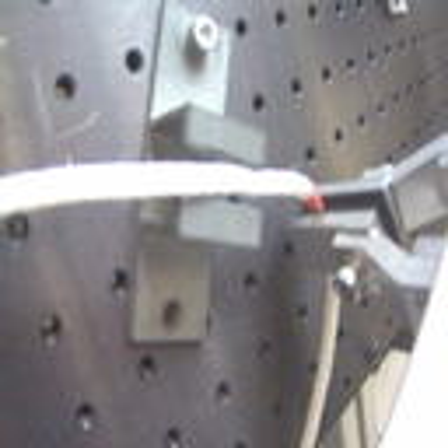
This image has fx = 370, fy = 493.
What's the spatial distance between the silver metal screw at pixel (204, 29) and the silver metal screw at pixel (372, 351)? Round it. 17 cm.
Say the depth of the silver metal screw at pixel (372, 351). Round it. 21 cm.
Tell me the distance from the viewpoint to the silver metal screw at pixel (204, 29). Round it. 13 cm.
